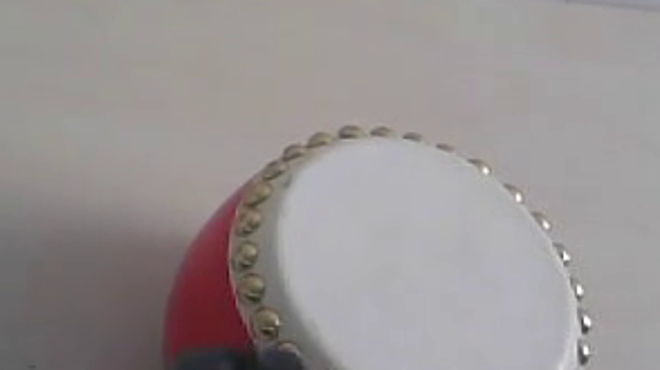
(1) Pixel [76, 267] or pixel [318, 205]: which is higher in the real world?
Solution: The one that's higher is pixel [318, 205].
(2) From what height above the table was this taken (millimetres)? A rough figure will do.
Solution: The lens's height over the table is 380 millimetres.
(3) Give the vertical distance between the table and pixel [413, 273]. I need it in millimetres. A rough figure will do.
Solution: Measured up from the table, pixel [413, 273] is at 109 millimetres.
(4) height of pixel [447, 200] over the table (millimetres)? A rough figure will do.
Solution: Pixel [447, 200] is 108 millimetres above the table.
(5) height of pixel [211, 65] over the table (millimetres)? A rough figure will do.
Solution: Measured up from the table, pixel [211, 65] is at 0 millimetres.
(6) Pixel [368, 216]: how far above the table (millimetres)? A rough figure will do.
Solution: Relative to the table, the height of pixel [368, 216] is 109 millimetres.
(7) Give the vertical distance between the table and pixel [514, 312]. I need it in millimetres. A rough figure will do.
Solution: Pixel [514, 312] is 108 millimetres above the table.
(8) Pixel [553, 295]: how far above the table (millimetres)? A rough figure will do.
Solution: Pixel [553, 295] is 107 millimetres above the table.
